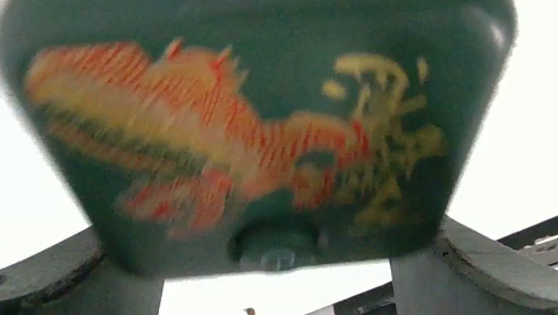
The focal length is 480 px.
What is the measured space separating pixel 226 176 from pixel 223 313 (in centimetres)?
28.5

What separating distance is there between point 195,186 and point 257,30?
26mm

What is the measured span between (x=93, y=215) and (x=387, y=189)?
41mm

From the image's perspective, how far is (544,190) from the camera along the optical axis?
0.792ft

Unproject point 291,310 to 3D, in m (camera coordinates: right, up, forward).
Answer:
(0.009, -0.105, 0.334)

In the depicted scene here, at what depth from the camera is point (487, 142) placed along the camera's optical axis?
0.672ft

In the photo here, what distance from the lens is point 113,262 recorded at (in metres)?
0.08

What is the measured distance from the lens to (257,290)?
302 millimetres

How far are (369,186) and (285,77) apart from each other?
0.076ft

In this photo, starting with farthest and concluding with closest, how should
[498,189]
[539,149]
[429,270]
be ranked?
[498,189] > [539,149] > [429,270]

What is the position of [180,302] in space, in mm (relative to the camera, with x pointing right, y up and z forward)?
(-61, -91, 305)

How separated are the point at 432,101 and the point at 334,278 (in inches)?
10.30

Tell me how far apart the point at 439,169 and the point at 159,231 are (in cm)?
4.1

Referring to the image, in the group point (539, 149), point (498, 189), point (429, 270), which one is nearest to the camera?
point (429, 270)

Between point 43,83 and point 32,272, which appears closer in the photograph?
point 43,83

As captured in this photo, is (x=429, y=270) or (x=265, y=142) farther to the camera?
(x=429, y=270)

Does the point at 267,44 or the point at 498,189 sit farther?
the point at 498,189

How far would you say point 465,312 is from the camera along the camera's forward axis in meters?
0.08

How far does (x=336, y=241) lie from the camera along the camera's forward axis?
76 mm

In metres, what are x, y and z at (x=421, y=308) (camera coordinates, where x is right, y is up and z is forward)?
(0.031, -0.033, 0.105)

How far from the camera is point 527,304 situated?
2.33 inches

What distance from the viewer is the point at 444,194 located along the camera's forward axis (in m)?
0.07

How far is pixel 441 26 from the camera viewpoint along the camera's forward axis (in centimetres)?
4.6
